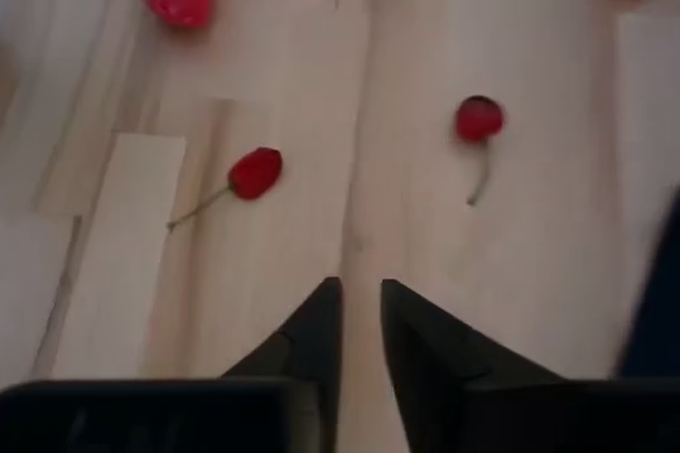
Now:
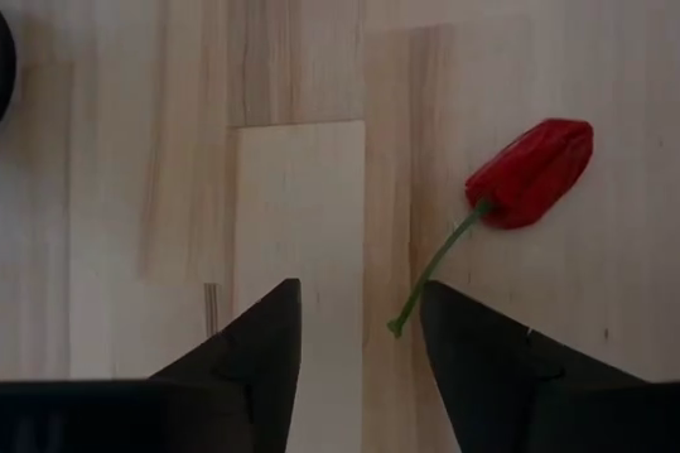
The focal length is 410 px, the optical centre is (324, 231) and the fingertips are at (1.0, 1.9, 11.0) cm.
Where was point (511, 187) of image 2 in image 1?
[244, 175]
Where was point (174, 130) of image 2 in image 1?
[78, 127]
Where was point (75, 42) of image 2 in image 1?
[24, 65]
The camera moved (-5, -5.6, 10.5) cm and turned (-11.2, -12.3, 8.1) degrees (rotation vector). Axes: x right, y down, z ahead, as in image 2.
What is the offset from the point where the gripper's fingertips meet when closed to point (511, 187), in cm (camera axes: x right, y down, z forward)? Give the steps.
Match in image 1: (244, 175)
Lens distortion: small
Corrected for the turn = (244, 175) rotated by (11.2, 12.3, -8.1) degrees = (318, 98)
Parallax in x = 318 − 511 = -193 px
Pixels from centre = 318 − 324 = -6 px
Depth = (focal length × move right − pixels from centre × move ahead) / parallax = (410 × (-5) − (-6) × 10.5) / (-193) = (-2050 − (-63)) / (-193) = -1987 / (-193) = 10.3 cm
Right of the camera = (x − centre x) × depth / focal length = (511 − 324) × 10.3 / 410 = 4.7 cm
Down from the camera = (y − centre y) × depth / focal length = (187 − 231) × 10.3 / 410 = -1.1 cm
Offset = (right, down, depth) − fingertips = (4.7, -1.1, 10.3) − (1.0, 1.9, 11.0) = (3.7, -3.0, -0.7) cm
Between the fingers? no
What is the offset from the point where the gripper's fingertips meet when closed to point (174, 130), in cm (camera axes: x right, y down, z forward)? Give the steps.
Match in image 1: (78, 127)
Lens distortion: small
Corrected for the turn = (78, 127) rotated by (11.2, 12.3, -8.1) degrees = (158, 81)
Parallax in y = 81 − 130 = -49 px
Pixels from centre = 81 − 231 = -150 px
Depth = (focal length × move down − pixels from centre × move ahead) / parallax = (410 × (-5.6) − (-150) × 10.5) / (-49) = (-2296 − (-1575)) / (-49) = -721 / (-49) = 14.7 cm
Right of the camera = (x − centre x) × depth / focal length = (174 − 324) × 14.7 / 410 = -5.4 cm
Down from the camera = (y − centre y) × depth / focal length = (130 − 231) × 14.7 / 410 = -3.6 cm
Offset = (right, down, depth) − fingertips = (-5.4, -3.6, 14.7) − (1.0, 1.9, 11.0) = (-6.4, -5.5, 3.7) cm
Between the fingers? no
